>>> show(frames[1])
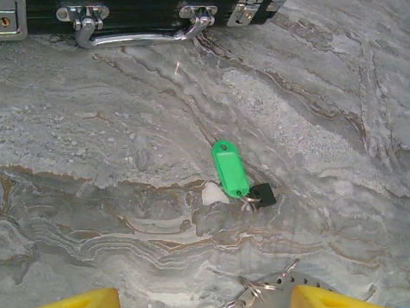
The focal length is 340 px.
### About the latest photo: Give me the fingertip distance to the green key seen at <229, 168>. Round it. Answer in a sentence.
It measures 0.17 meters.

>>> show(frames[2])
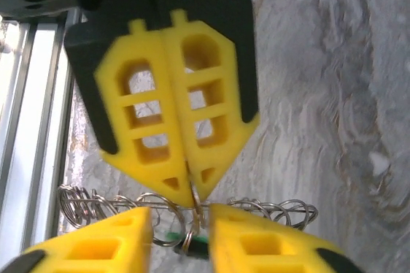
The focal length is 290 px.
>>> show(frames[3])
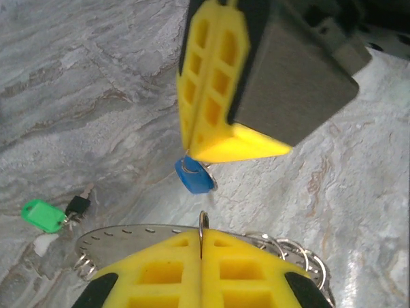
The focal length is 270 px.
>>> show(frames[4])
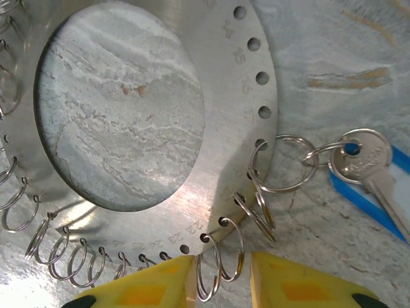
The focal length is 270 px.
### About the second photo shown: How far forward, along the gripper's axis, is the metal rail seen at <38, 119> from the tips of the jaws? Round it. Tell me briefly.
About 0.17 meters along the axis.

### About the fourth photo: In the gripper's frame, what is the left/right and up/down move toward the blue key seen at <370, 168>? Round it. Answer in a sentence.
Shift 0.05 meters to the right and 0.03 meters up.

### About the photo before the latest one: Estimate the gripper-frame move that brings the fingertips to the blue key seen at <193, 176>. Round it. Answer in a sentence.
Head 0.00 meters to the left, 0.00 meters up and 0.04 meters forward.

